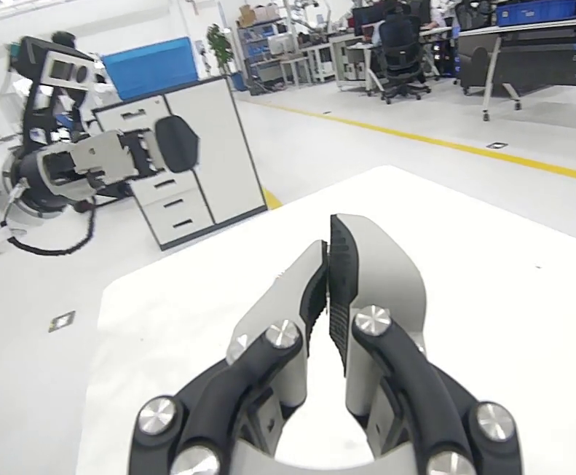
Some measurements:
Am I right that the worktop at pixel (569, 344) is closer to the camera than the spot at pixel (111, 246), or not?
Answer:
yes
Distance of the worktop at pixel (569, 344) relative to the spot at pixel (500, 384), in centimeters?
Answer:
7.1 centimeters
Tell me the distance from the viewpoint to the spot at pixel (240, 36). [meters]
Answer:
5.481 meters
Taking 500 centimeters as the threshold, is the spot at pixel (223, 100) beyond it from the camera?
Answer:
no
